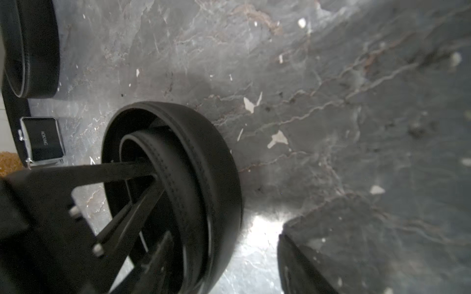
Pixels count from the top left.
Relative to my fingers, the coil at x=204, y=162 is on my left.
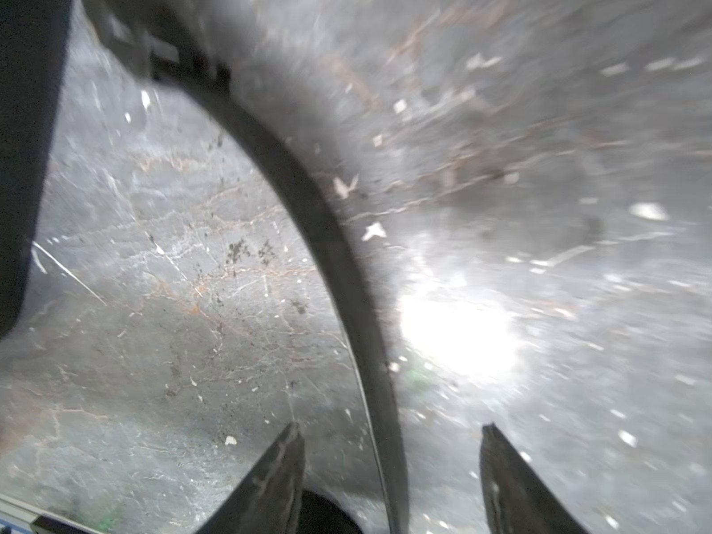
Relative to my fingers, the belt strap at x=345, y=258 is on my left.
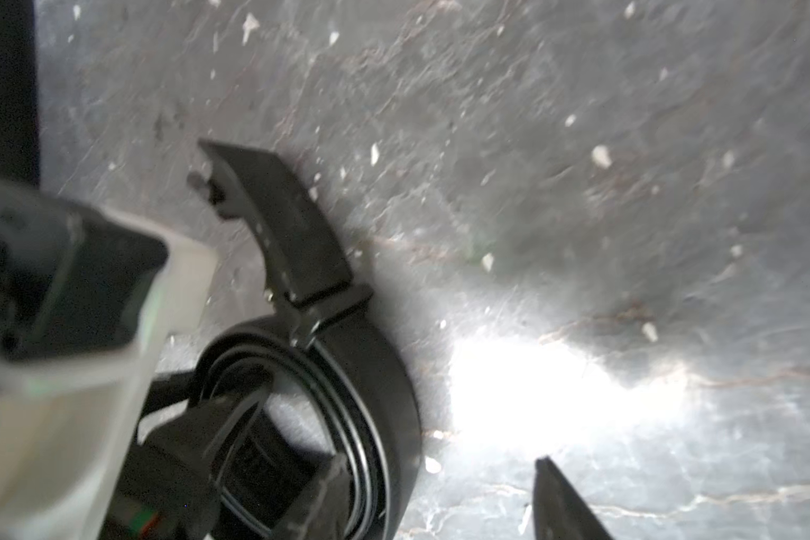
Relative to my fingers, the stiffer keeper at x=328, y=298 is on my left.
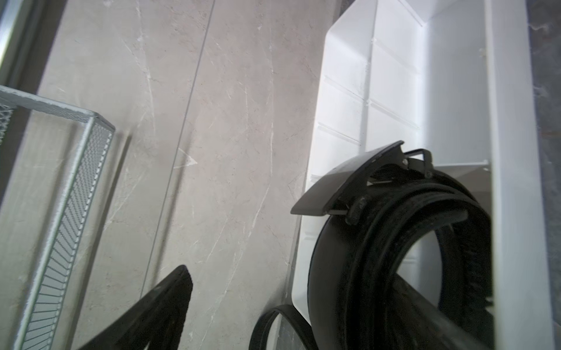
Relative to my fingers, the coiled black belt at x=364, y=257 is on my right.
